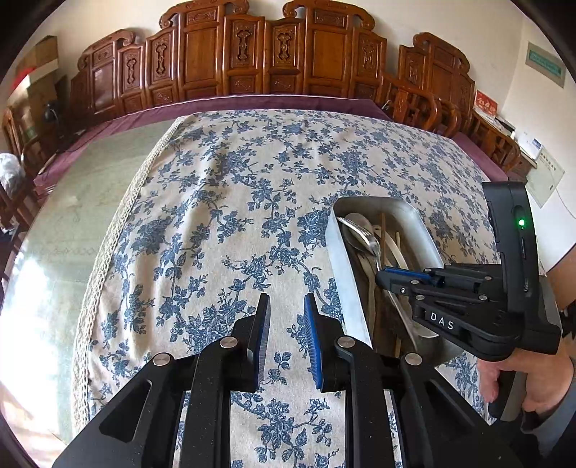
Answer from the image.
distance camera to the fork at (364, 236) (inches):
9.7
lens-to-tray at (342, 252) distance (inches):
8.6
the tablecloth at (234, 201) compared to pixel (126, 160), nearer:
tablecloth at (234, 201)
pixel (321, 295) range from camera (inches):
9.4
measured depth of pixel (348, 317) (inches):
8.2
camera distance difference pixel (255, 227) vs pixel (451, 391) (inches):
9.7
